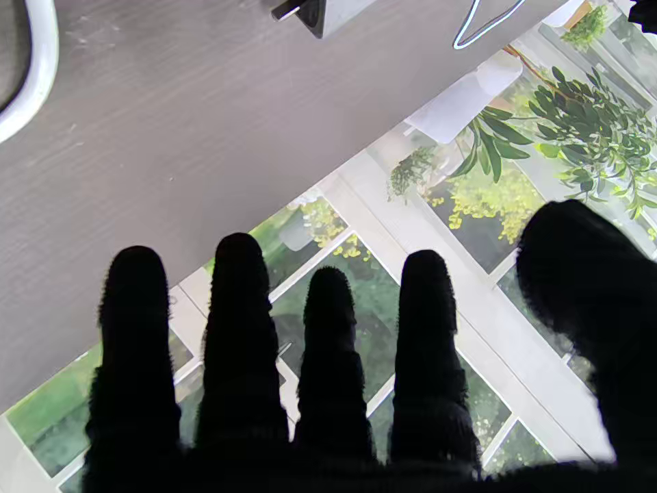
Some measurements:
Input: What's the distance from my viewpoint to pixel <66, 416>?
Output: Roughly 419 millimetres.
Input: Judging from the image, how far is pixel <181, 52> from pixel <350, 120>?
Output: Roughly 286 millimetres.
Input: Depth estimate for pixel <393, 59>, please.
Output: Roughly 364 millimetres.
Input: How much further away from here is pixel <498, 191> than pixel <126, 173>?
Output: Roughly 471 millimetres.
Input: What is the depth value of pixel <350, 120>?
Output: Roughly 427 millimetres.
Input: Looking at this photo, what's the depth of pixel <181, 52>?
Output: Roughly 161 millimetres.
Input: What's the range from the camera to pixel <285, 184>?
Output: Roughly 449 millimetres.
